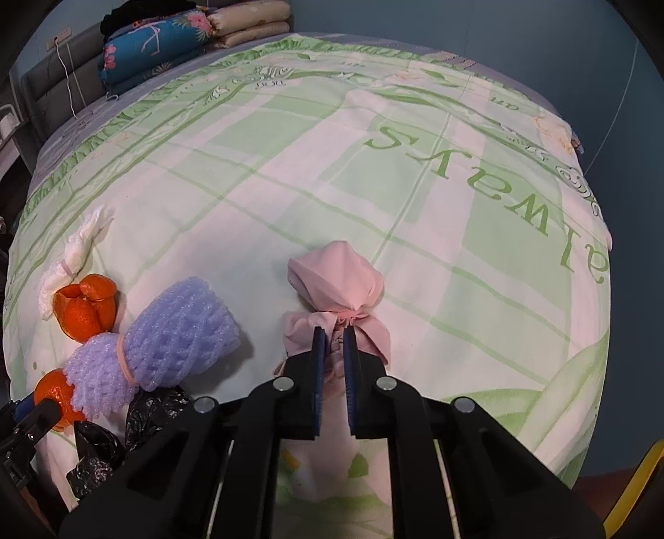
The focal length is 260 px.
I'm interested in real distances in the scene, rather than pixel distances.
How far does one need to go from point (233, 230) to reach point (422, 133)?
0.235 meters

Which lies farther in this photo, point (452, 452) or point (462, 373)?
point (462, 373)

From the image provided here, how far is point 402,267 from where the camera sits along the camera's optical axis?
0.171m

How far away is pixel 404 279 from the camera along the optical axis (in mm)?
166

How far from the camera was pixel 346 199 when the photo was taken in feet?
0.675

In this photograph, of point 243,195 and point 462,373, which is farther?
point 243,195

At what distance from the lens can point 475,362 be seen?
0.132m

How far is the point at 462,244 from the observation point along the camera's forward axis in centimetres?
17.9

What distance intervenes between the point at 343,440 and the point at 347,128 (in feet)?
0.975

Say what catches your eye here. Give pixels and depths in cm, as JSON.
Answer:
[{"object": "bed", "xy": [415, 174], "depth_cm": 22.1}]

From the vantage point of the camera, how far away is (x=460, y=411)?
0.207ft

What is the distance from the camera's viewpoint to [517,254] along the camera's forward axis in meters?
0.172

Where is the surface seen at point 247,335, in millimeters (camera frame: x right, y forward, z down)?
(-52, 145, 40)

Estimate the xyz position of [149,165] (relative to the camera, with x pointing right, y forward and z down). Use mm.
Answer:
(-251, 260, -141)

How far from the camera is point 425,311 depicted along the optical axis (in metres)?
0.153

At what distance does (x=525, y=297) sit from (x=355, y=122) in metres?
0.261

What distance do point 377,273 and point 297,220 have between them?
0.082m

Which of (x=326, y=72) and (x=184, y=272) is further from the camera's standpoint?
(x=326, y=72)
